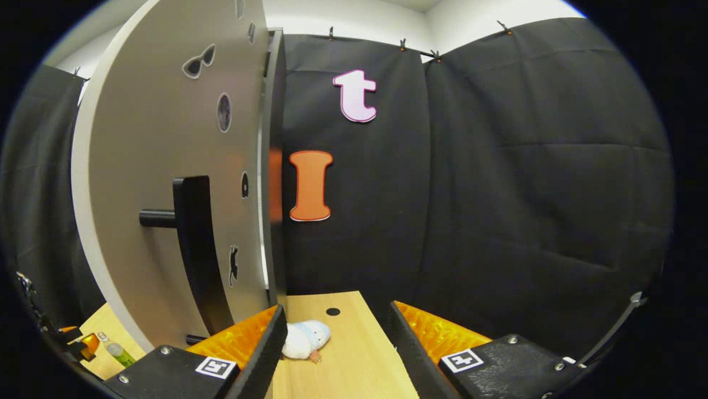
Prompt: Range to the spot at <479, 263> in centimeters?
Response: 78 cm.

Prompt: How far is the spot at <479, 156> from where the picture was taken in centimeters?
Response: 79 cm.

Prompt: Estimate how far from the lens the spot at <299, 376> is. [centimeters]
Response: 45 cm.

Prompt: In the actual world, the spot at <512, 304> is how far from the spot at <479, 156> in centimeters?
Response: 64 cm.

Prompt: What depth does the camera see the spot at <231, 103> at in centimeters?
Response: 24 cm.

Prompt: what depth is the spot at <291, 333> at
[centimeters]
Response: 54 cm.

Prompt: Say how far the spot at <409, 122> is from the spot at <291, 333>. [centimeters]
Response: 103 cm.

